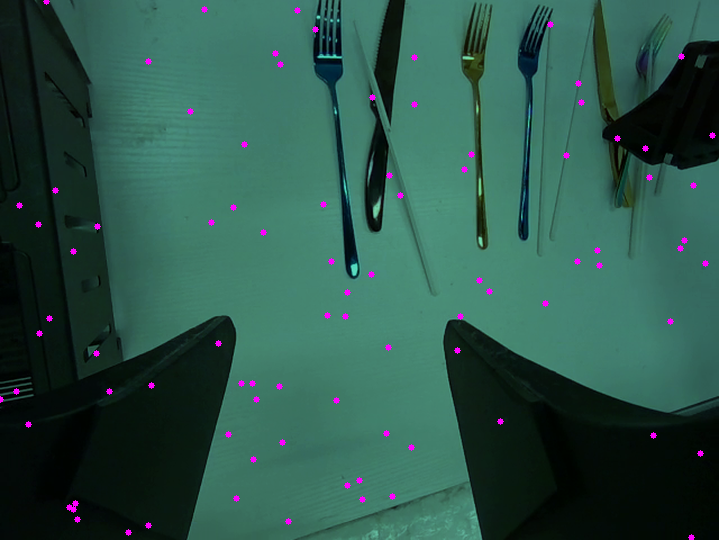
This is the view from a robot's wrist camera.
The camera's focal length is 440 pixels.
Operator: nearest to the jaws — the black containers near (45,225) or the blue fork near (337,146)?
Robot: the black containers
